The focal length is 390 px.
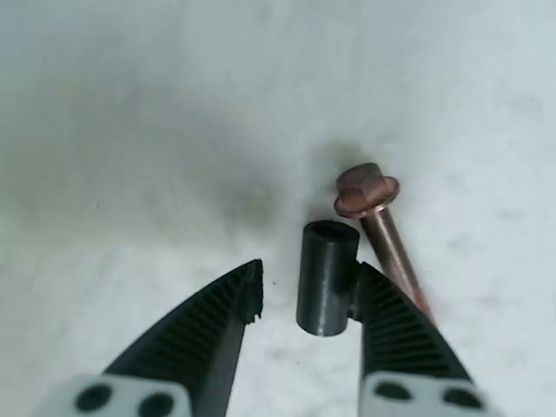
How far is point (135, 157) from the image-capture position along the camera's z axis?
12.2 centimetres

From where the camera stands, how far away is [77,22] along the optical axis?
0.359ft

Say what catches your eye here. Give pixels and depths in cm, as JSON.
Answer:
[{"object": "thin copper-coloured metal bolt", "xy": [384, 228], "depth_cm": 12.4}, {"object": "small black tube sleeve", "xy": [327, 277], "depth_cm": 11.7}, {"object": "white table", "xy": [130, 103], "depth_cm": 11.7}]

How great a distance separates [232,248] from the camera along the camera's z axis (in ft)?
0.436

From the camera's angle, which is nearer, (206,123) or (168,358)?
(168,358)

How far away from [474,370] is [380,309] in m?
0.082

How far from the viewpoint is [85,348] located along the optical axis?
0.141 meters

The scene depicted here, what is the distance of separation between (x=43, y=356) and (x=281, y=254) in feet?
0.306

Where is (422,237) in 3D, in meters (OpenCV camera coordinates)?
(0.048, 0.010, 0.137)

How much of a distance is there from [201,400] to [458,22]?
0.122 m

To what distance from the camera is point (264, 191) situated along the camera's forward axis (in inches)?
5.03

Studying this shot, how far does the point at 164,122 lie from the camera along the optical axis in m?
0.119

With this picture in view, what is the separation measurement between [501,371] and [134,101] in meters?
0.168

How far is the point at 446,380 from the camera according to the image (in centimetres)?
7.9

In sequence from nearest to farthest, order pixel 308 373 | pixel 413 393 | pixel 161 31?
pixel 413 393, pixel 161 31, pixel 308 373

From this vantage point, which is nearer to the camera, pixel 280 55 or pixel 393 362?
pixel 393 362

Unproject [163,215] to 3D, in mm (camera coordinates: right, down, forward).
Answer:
(-40, 2, 128)

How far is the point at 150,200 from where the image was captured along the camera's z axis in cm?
12.6
